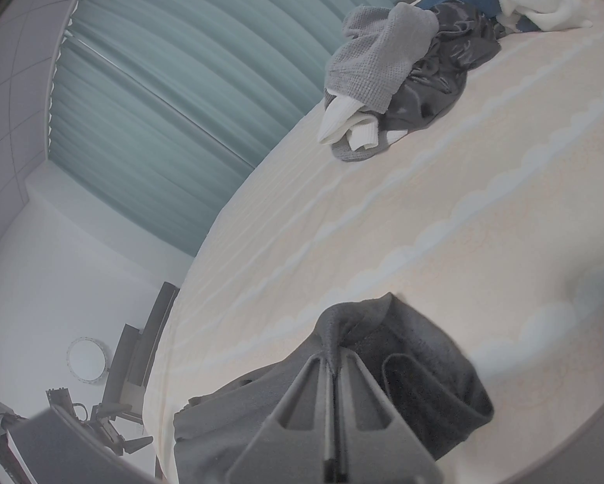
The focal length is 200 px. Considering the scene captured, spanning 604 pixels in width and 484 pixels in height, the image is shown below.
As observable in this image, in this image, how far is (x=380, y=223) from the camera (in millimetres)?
150

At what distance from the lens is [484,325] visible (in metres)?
0.063

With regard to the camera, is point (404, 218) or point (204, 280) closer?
point (404, 218)

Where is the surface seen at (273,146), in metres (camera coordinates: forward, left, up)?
(1.489, 0.235, 0.736)

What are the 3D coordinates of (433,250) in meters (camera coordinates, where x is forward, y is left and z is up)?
(0.103, -0.077, -0.005)

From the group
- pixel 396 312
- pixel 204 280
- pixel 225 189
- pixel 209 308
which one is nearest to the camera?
pixel 396 312

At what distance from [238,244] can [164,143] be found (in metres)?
1.676

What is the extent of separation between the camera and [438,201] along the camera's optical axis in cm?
11.7

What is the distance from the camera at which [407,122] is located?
170 mm

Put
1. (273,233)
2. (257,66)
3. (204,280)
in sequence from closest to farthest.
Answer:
(273,233)
(204,280)
(257,66)

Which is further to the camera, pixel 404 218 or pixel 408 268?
pixel 404 218

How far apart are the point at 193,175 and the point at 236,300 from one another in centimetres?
180.5

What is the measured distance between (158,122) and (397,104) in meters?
1.936

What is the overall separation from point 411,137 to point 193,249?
2742 millimetres

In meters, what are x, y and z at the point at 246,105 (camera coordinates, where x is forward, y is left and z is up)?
(1.272, 0.418, 0.963)

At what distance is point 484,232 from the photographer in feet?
0.269

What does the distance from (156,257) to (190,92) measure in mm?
1892

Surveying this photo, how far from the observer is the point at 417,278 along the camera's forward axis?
103 millimetres

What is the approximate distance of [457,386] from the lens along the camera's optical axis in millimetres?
57

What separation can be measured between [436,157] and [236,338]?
29.7 centimetres

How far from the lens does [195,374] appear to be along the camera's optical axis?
301mm

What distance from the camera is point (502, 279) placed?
0.065 meters
